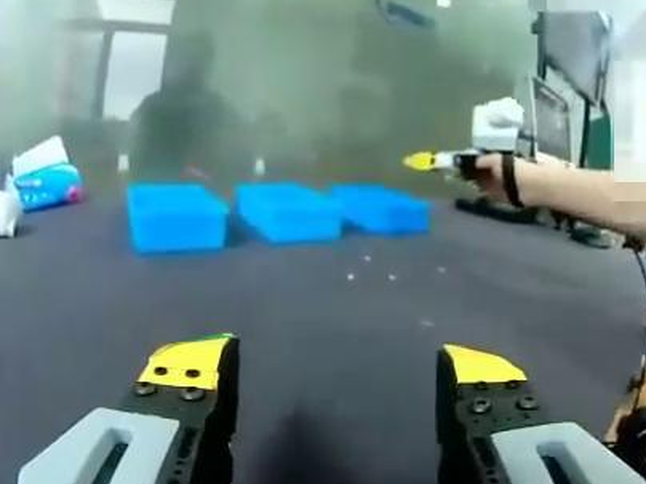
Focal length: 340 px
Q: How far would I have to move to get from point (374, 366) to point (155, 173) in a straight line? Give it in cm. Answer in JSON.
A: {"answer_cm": 57.5}
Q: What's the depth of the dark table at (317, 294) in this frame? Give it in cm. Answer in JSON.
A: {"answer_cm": 31.8}
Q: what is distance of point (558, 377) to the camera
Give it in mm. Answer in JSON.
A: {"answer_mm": 194}
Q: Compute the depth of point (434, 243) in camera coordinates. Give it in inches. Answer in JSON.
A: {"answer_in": 20.3}
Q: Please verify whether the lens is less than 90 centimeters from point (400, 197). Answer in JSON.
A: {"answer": true}
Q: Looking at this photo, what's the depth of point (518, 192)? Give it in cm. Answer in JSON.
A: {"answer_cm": 40.8}
